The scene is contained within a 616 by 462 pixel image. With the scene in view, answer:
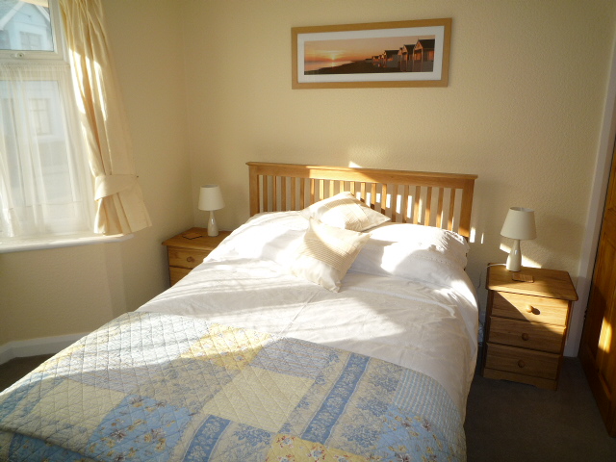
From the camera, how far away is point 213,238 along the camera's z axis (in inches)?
138

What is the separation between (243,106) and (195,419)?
251 cm

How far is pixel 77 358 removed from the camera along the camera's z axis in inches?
69.3

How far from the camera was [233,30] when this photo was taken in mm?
3291

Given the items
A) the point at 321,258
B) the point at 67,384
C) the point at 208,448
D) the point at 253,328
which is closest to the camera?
the point at 208,448

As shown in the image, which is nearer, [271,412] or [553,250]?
[271,412]

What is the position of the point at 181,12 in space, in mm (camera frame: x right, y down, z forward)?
(-948, -1633, 3385)

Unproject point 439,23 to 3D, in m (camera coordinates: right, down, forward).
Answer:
(0.81, -1.28, 2.79)

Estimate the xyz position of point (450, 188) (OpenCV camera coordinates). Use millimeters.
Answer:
(926, -277, 2926)

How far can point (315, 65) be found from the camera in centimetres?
313

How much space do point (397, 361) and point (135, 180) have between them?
6.81ft

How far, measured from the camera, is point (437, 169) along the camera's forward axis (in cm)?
303

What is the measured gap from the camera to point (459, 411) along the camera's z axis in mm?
1639

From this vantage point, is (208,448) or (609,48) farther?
(609,48)

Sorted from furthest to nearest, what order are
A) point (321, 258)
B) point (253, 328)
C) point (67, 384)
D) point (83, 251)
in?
point (83, 251)
point (321, 258)
point (253, 328)
point (67, 384)

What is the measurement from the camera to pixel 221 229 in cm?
374

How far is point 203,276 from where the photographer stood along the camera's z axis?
2568 mm

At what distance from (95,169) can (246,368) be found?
1.74 meters

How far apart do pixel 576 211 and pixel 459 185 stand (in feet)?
2.39

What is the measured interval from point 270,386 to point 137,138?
7.20 ft

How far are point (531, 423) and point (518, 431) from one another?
0.11 metres

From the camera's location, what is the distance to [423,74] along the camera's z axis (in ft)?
9.56

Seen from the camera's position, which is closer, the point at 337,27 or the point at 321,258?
the point at 321,258
